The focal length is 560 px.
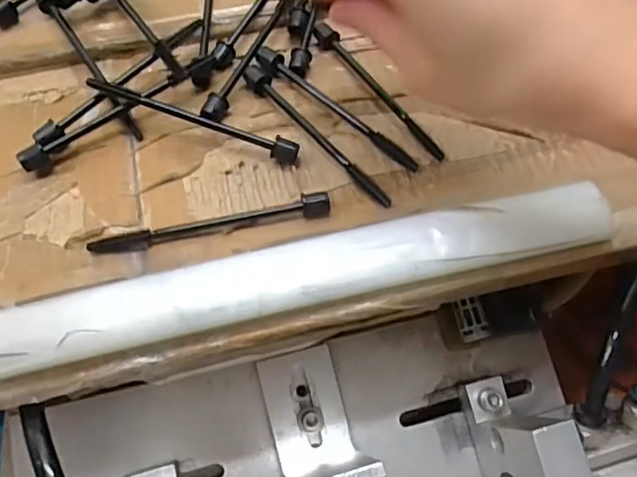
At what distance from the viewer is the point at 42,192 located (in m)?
0.246

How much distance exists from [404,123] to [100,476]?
0.723 ft

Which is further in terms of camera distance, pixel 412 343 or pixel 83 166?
pixel 412 343

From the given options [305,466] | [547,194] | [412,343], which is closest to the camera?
[547,194]

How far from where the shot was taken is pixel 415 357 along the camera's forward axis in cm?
30.0

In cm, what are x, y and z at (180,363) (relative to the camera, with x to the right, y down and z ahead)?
(-5.2, 4.7, 21.2)

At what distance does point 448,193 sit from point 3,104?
0.709ft

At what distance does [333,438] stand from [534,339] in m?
0.127

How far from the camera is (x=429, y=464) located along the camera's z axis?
287mm

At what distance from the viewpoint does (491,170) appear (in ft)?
0.840

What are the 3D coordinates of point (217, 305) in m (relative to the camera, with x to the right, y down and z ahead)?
(-0.037, 0.024, 0.206)

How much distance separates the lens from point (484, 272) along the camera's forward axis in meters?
0.230

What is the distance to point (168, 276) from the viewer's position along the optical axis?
0.210 meters

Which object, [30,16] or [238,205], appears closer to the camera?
[238,205]

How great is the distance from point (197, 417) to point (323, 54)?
196 millimetres

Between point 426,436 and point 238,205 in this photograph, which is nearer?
point 238,205

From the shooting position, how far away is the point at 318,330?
0.222 m

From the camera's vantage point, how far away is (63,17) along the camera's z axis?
280mm

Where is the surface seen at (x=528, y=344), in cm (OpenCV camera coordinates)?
(11.8, 5.9, 31.5)

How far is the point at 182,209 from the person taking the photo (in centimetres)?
24.3

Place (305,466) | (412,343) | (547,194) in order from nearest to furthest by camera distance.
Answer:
1. (547,194)
2. (305,466)
3. (412,343)

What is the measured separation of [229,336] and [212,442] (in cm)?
9.1

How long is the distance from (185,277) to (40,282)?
0.063 meters
